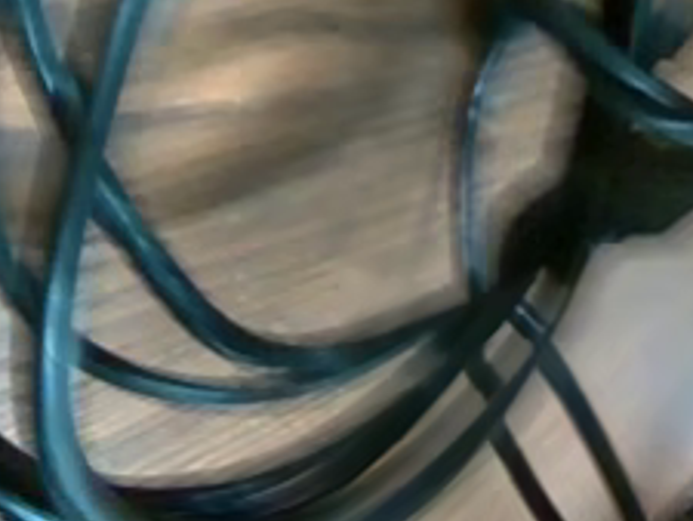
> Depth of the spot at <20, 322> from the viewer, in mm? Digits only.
140
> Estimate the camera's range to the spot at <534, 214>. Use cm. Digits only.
23.7
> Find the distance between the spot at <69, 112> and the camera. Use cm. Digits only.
12.6
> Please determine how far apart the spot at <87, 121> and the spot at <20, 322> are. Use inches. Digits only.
1.2
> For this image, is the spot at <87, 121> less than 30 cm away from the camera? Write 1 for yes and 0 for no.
1
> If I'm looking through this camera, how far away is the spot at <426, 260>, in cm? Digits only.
21.7
